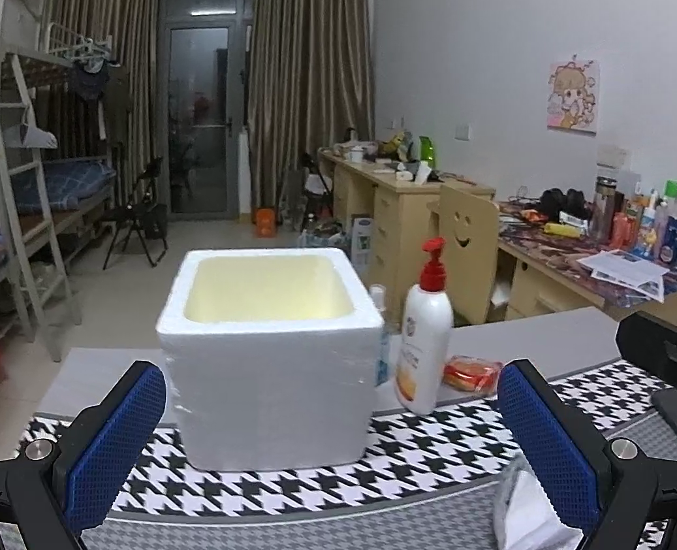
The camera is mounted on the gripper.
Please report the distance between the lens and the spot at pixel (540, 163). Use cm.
~164.2 centimeters
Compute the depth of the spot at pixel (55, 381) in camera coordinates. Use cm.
~41.8 centimeters
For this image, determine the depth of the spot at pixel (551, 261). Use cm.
~94.7 centimeters
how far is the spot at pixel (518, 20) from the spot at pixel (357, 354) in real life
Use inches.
~79.4 inches
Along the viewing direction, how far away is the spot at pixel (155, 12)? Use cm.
~286.9 centimeters
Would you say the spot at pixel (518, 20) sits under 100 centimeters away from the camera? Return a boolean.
False
